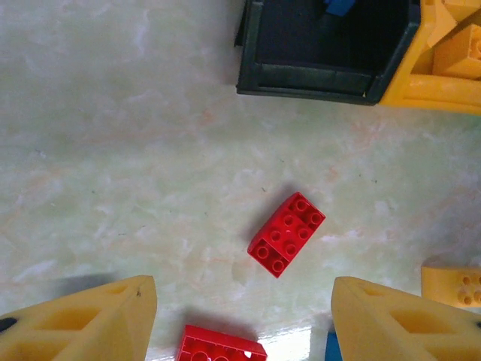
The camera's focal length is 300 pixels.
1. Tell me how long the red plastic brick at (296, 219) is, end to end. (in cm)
6.3 cm
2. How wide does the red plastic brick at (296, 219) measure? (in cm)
3.4 cm
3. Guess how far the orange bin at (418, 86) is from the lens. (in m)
0.238 m
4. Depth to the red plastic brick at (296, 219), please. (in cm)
23.7 cm
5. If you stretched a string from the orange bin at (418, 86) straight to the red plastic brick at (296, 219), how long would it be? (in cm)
14.7 cm
